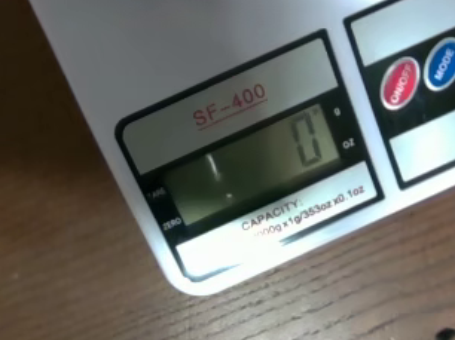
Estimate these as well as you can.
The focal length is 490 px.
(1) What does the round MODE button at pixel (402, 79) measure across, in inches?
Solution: It's about 0.5 inches across.
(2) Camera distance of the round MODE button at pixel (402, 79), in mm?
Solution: Maybe 145 millimeters.
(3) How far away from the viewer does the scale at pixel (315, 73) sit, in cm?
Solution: 14.1 centimeters.
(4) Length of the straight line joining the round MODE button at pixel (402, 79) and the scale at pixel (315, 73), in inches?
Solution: roughly 1.1 inches
